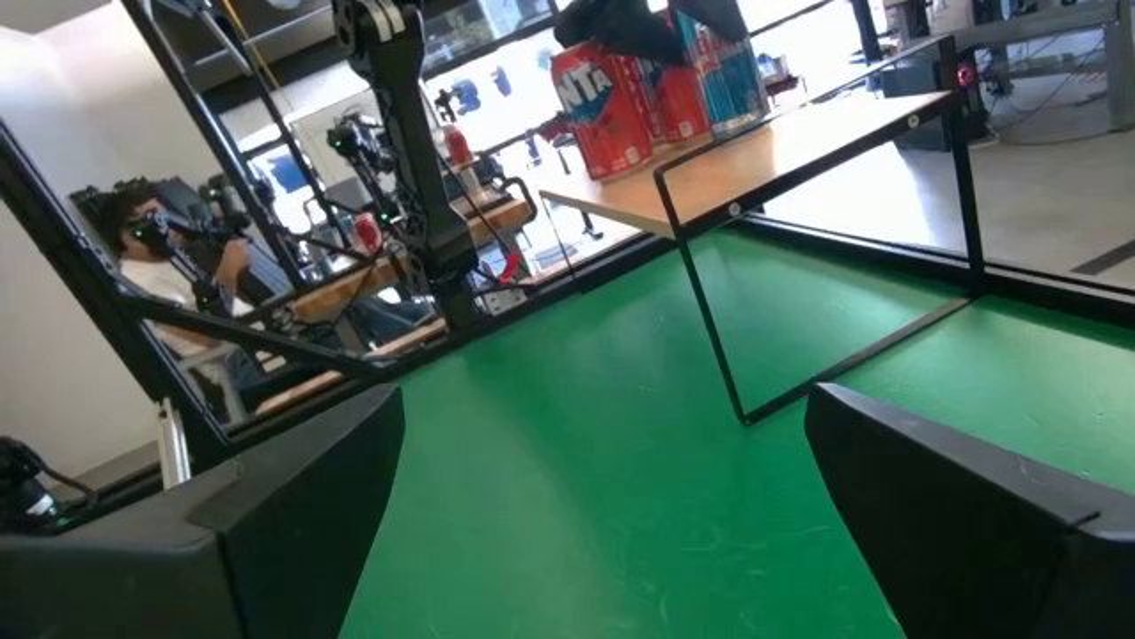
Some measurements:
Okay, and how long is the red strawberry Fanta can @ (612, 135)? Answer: 118 millimeters
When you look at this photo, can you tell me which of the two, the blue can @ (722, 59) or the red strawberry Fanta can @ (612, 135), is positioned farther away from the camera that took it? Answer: the red strawberry Fanta can
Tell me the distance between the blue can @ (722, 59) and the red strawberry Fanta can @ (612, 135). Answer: 117 millimeters
